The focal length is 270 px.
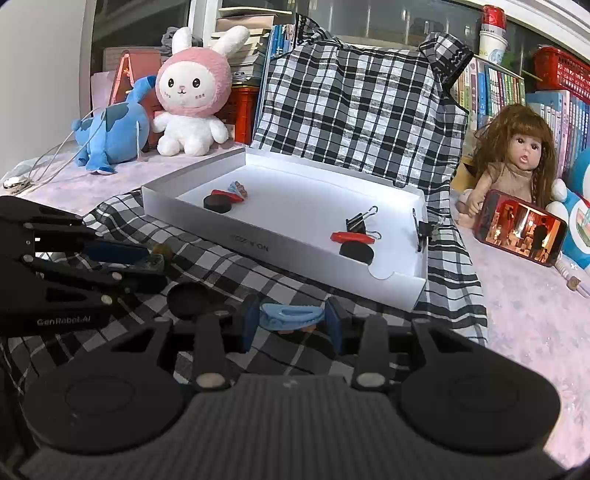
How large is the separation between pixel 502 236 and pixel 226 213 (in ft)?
1.27

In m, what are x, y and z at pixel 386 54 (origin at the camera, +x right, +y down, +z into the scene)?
(0.184, -0.352, 0.428)

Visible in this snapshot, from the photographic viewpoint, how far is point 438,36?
35.9 cm

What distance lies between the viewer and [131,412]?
40 millimetres

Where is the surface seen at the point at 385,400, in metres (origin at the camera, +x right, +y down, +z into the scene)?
(0.020, 0.035, 0.048)

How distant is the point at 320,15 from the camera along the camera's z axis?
67.2 centimetres

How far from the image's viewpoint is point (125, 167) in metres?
0.43

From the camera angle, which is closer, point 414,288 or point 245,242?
point 414,288

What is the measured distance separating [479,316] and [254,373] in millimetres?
183

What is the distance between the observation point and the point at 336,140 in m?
0.48

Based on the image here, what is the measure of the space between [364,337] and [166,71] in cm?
57.7

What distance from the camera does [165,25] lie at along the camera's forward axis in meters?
0.62

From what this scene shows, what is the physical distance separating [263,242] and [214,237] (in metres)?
0.06

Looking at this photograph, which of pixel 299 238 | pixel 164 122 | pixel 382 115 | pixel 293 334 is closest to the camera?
pixel 293 334

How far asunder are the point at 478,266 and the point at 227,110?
1.912ft

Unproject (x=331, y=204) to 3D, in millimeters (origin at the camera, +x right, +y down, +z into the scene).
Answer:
(52, -40, 358)

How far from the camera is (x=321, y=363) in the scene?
160 millimetres

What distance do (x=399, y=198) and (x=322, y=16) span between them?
2.336 feet

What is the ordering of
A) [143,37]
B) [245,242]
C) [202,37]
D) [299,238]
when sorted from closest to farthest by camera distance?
1. [245,242]
2. [299,238]
3. [143,37]
4. [202,37]

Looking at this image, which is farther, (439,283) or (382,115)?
(382,115)

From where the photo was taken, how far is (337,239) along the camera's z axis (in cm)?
27.7

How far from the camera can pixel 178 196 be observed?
33.6 centimetres

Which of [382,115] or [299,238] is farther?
[382,115]
